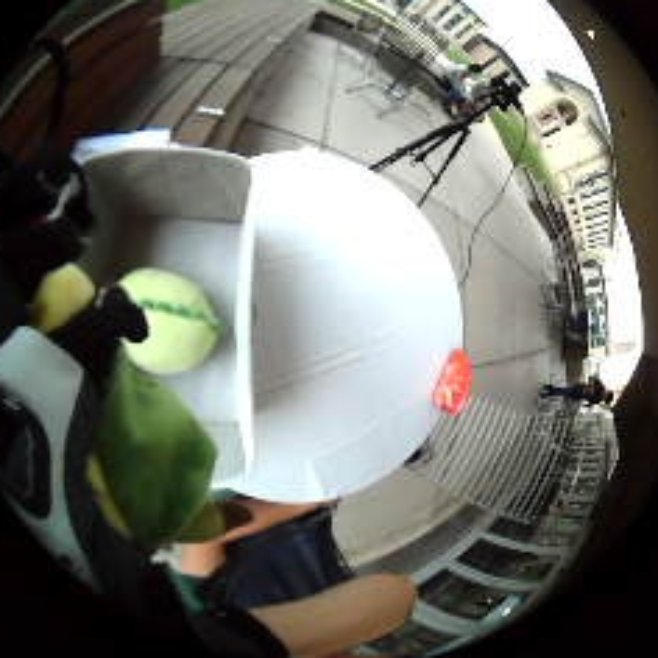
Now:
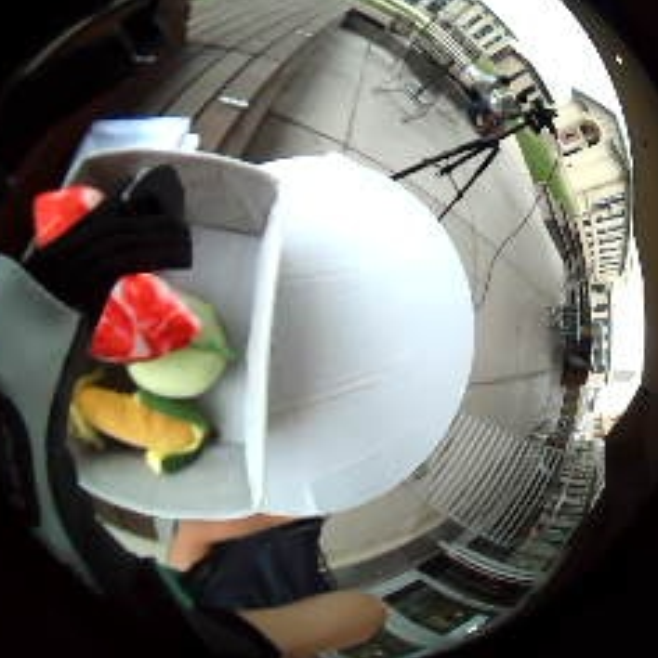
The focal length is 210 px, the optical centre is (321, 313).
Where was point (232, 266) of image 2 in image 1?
[218, 252]
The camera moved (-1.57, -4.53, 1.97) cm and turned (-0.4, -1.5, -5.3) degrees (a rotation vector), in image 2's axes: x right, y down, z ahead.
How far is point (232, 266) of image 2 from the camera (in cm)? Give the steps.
Match in image 1: (218, 252)
Lens distortion: too large to triangulate
Estimated depth ≈ 29.8 cm
